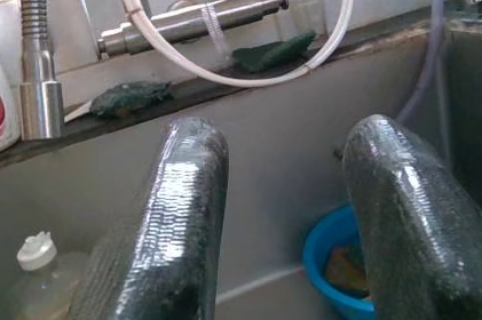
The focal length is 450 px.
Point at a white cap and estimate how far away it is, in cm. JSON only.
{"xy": [37, 253], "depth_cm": 35.4}
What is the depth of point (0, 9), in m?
0.424
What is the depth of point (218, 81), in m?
0.404
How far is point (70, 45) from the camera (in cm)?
43.2
